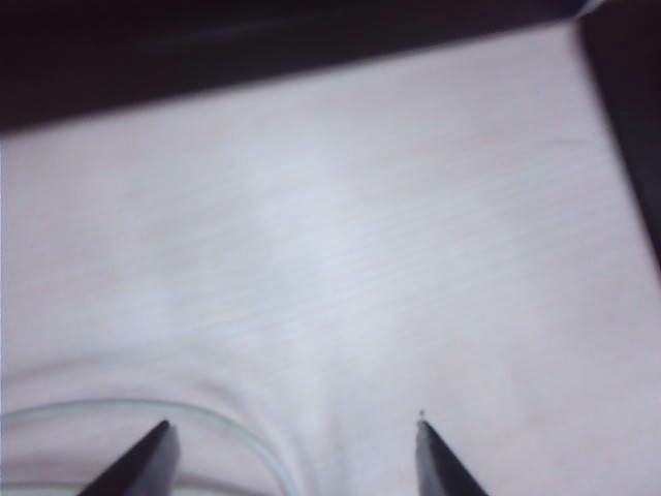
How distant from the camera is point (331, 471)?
15.3 cm

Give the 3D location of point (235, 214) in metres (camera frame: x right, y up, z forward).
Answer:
(-0.034, 0.012, 0.155)

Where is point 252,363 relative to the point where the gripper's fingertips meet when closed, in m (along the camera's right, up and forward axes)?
(-0.019, 0.001, 0.056)

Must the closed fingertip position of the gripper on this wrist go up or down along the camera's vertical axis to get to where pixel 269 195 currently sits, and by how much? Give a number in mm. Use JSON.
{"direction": "up", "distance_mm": 56}

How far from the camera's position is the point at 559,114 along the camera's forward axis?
18.6cm

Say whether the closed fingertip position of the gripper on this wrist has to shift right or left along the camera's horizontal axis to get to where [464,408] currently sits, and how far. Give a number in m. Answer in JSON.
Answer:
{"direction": "right", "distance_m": 0.053}

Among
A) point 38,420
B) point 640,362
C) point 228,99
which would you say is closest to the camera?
point 38,420

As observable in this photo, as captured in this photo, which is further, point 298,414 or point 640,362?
point 640,362

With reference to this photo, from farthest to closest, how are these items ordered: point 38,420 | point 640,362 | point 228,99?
point 640,362 → point 228,99 → point 38,420

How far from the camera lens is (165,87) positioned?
0.489 feet

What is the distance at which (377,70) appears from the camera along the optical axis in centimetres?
17.1

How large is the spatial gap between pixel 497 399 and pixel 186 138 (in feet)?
0.460

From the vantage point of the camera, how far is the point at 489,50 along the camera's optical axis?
0.183 metres

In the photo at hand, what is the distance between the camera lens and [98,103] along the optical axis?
5.74 inches

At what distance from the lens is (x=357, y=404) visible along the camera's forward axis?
15.7 cm

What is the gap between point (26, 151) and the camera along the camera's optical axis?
0.470ft

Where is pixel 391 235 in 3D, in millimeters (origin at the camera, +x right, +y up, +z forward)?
(19, 5, 166)

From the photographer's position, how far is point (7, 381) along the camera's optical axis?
13.6cm

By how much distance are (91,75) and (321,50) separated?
0.235 ft

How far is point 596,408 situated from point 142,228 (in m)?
0.174

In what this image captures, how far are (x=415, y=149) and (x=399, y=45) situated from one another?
0.125 feet

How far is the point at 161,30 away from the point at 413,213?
0.320 feet

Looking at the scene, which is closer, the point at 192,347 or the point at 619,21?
the point at 192,347

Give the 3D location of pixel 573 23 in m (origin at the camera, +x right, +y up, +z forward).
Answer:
(0.096, 0.092, 0.192)

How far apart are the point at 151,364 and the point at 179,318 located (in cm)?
1.6

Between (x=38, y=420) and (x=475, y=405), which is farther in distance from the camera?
(x=475, y=405)

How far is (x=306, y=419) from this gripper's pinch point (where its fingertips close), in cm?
6.1
